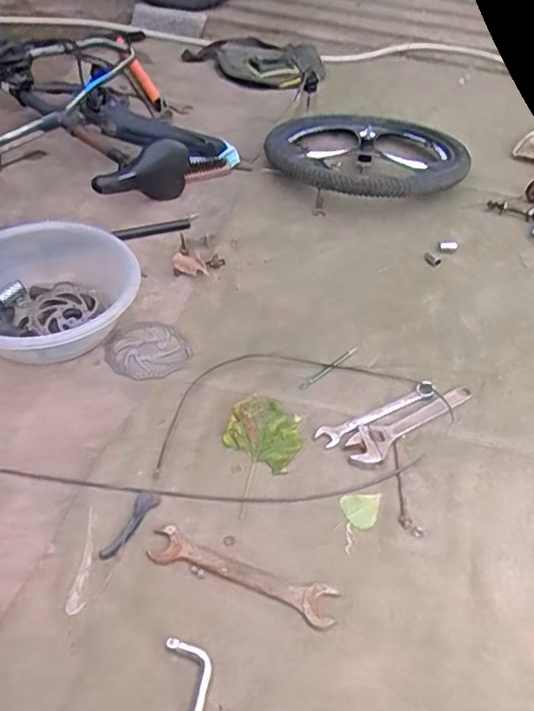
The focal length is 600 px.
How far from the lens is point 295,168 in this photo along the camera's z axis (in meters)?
1.342

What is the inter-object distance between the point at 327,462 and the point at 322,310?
13.71 inches

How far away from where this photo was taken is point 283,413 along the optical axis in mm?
1008

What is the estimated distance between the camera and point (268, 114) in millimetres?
1607

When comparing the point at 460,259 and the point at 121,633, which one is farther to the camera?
the point at 460,259

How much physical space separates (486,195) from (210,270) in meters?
0.720

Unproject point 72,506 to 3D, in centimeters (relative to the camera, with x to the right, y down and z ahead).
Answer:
(-28.3, 22.0, 87.6)

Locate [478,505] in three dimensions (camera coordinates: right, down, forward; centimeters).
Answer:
(32.1, 22.8, 91.1)

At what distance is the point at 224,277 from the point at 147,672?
74.1 centimetres

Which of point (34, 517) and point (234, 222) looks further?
point (234, 222)

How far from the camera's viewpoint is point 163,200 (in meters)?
1.366

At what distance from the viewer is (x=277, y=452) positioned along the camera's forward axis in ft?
3.147

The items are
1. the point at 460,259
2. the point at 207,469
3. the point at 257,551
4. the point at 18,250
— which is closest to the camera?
the point at 257,551

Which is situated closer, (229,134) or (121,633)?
(121,633)

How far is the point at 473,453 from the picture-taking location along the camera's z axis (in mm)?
970

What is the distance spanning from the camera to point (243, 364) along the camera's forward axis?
3.513ft

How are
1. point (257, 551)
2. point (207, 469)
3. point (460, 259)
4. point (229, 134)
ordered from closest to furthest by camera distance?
1. point (257, 551)
2. point (207, 469)
3. point (460, 259)
4. point (229, 134)

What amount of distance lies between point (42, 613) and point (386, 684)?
0.438m

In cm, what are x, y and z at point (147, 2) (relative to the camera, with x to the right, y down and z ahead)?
(-35.9, -106.5, 181.6)

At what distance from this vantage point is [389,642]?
769mm

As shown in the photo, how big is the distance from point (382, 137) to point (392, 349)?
29.05 inches

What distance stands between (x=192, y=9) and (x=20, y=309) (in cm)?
122.0

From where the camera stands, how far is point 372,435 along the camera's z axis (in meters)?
0.982
